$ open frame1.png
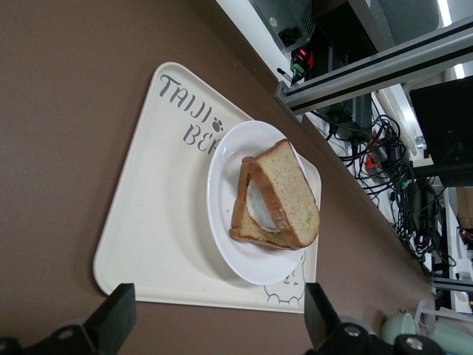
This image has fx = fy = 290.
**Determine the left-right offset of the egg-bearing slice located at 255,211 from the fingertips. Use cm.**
Estimate: 3.2 centimeters to the right.

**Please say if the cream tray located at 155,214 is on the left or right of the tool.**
Easy: left.

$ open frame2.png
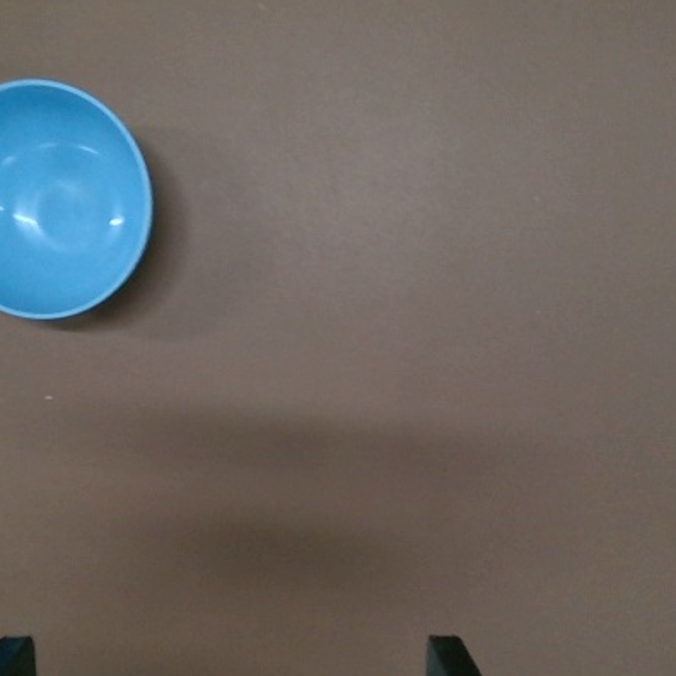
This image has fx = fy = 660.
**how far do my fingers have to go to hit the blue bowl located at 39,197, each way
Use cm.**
Move 14.0 centimeters to the left, 16.9 centimeters up and 27.1 centimeters forward.

